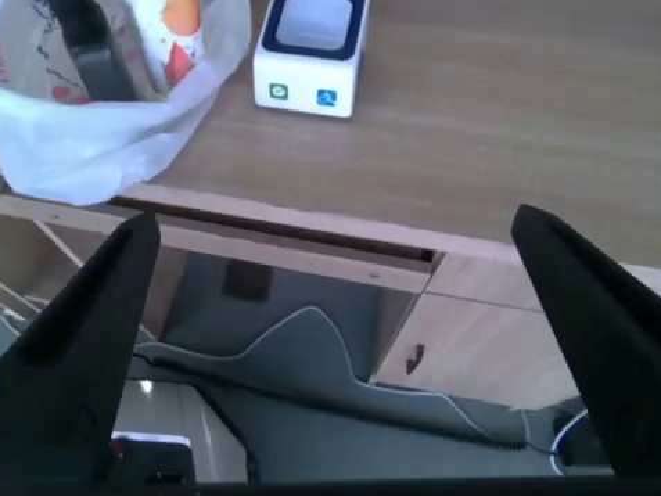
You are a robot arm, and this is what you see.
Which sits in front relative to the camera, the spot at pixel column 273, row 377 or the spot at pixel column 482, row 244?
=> The spot at pixel column 482, row 244
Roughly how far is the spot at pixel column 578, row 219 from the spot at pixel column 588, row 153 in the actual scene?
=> Roughly 79mm
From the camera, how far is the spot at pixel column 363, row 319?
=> Roughly 1058mm
